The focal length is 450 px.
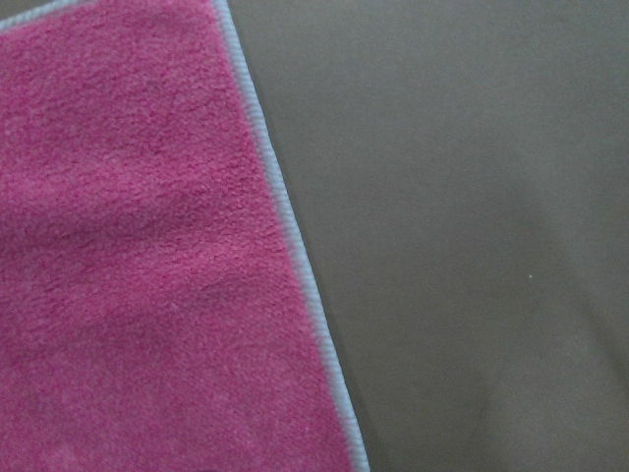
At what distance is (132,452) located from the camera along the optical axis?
18.0 cm

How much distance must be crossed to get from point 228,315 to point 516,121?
13.2 cm

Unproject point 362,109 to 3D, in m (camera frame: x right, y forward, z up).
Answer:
(0.018, 0.176, 0.048)

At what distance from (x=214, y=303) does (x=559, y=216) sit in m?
0.14

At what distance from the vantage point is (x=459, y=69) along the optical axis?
17.3 cm

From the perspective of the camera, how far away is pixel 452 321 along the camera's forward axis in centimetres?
17.2

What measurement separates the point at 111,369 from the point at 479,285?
147 millimetres

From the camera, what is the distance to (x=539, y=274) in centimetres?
16.9

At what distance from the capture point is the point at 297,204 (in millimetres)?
178

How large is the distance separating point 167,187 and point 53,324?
0.236 ft

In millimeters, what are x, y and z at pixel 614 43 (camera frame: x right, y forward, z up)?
(111, 168, 71)

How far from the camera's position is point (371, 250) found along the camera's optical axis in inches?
6.89

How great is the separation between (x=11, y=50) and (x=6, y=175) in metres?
0.05

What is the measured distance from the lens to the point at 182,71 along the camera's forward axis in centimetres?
18.1

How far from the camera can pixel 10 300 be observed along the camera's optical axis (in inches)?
7.19

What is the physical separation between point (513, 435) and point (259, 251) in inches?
4.64

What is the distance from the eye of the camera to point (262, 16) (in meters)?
0.18

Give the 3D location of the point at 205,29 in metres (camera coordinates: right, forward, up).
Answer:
(-0.044, 0.181, 0.082)
